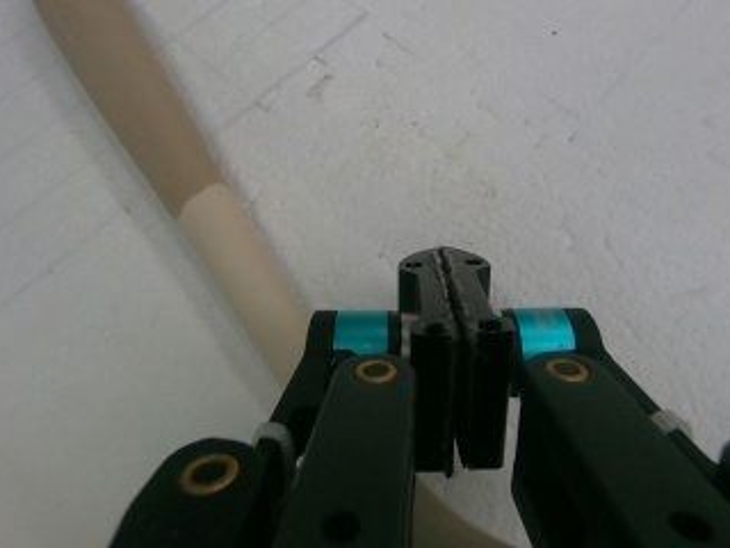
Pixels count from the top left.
The spot at pixel [1, 83] farther than the spot at pixel [238, 418] by (inches)? Format: JSON
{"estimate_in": 1.7}
Is the spot at pixel [313, 126] or is the spot at pixel [548, 455] the farther one from the camera? Format: JSON
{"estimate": "spot at pixel [313, 126]"}
How far is the spatula handle @ [201, 195] to the spot at pixel [635, 62] (inches)? Format: JSON
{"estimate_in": 5.1}
Could you estimate how far the spatula handle @ [201, 195] is from the camera (inches)? Format: JSON
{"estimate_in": 5.2}
Report the depth value at the spot at pixel [53, 254]. (Unit: inches) Format: JSON
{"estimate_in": 5.1}
Not the pixel distance, the real one: how far is the spot at pixel [238, 418] from the spot at pixel [53, 254] (inches)? Format: JSON
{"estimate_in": 2.6}
I want to know how far the spot at pixel [669, 67] is from the camera. (Unit: inches) Format: JSON
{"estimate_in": 5.6}
What's the camera depth reading for the spot at pixel [635, 62] (inches)? Format: JSON
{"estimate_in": 5.6}
